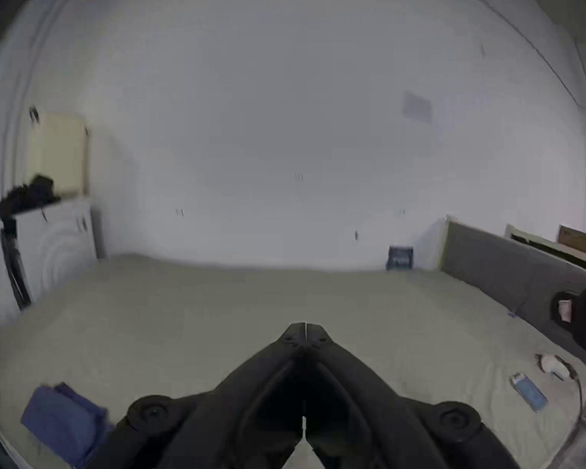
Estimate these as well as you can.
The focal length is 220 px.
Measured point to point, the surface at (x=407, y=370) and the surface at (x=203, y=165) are 1.194m apart.
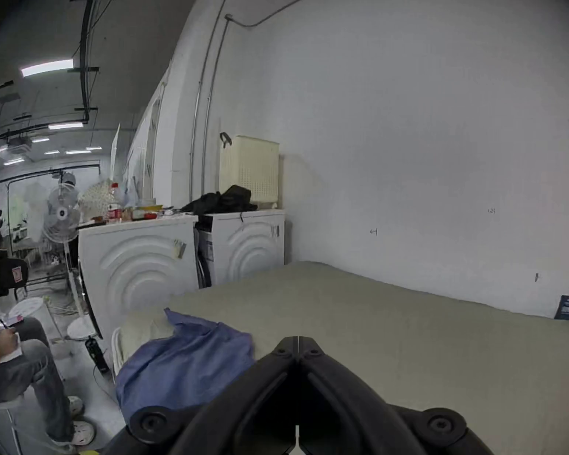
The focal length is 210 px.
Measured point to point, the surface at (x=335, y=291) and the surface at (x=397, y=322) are 0.336m apart.
